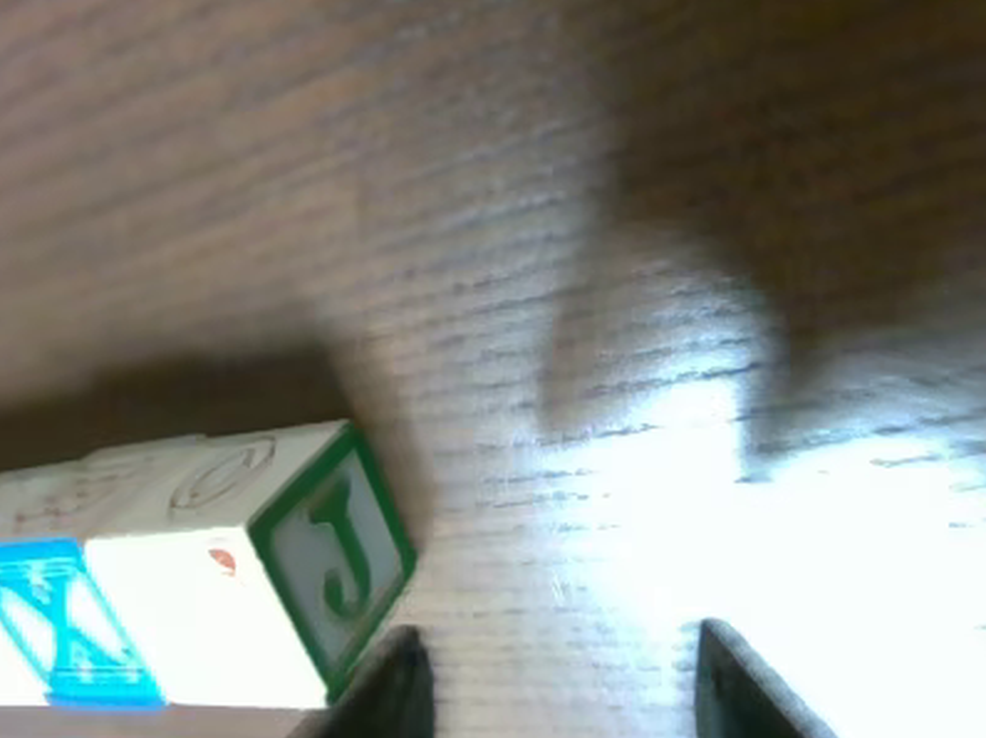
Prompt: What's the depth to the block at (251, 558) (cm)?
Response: about 10.2 cm

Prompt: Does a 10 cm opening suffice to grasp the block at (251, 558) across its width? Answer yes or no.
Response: yes

